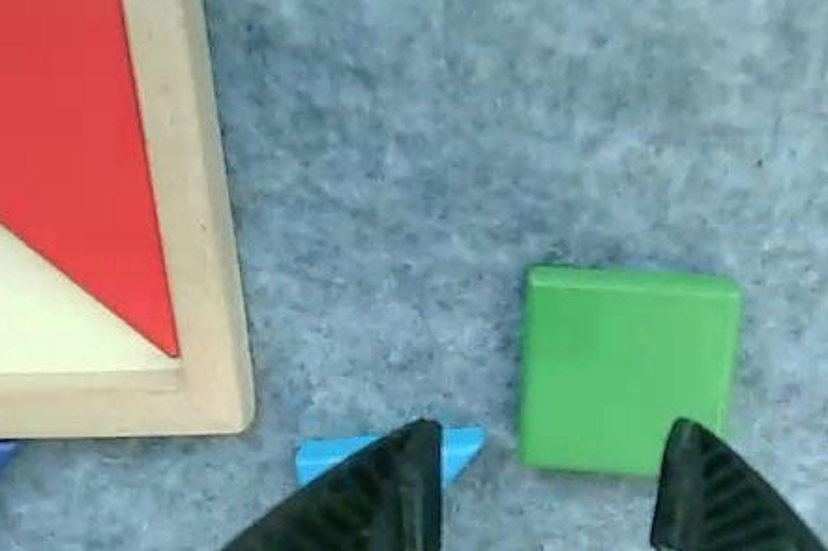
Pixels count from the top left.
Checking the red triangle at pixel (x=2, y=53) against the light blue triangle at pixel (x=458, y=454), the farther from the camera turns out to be the light blue triangle.
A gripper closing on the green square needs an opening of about 3.5 centimetres.
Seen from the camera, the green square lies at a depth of 14.1 centimetres.
